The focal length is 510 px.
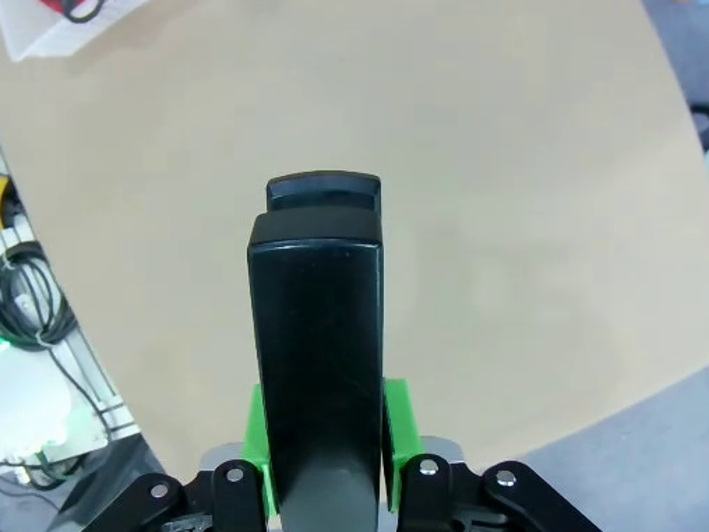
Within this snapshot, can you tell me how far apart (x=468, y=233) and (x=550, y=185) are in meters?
0.078

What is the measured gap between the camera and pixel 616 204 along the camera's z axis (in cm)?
37.9

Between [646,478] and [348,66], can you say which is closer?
[348,66]

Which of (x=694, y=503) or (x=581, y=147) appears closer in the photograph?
(x=581, y=147)

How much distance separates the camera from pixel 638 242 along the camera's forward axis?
0.383 metres

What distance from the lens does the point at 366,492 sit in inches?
4.84

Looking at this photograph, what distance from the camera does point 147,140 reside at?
0.404 metres

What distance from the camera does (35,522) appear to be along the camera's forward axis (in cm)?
175.2

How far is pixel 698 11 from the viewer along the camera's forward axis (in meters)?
1.092

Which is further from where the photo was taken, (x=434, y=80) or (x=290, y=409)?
(x=434, y=80)

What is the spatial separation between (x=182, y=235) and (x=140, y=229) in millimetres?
42

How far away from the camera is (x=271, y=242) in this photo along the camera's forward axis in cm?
10.2

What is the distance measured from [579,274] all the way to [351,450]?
33.7cm

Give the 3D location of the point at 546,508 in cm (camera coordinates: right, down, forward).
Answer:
(4.1, 5.1, 9.4)

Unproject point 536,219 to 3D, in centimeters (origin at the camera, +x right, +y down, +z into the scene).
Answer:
(14.6, -3.7, 38.9)

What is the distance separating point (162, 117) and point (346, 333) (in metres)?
0.361

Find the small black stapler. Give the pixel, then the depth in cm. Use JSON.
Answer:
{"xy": [313, 331], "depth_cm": 10.8}

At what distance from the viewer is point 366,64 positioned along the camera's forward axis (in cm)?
37.5
